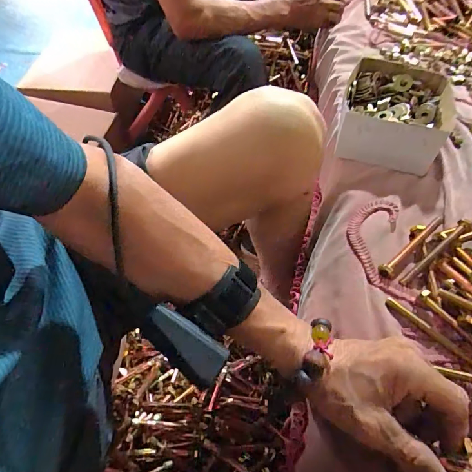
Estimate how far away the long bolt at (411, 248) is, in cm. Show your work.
Opposite edges: (438, 217), (384, 278)
Physical size ≈ 9.1 cm
Size in pixels = √((438 - 384)² + (278 - 217)²) = 81 px
Focal length ≈ 370 px
Depth = focal length × physical size / size in pixels = 370 × 9.1 / 81 = 41.6 cm
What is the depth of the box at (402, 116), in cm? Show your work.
Opposite edges: (343, 98), (455, 124)
Physical size ≈ 16.6 cm
Size in pixels = √((455 - 343)² + (124 - 98)²) = 115 px
Depth = focal length × physical size / size in pixels = 370 × 16.6 / 115 = 53.4 cm
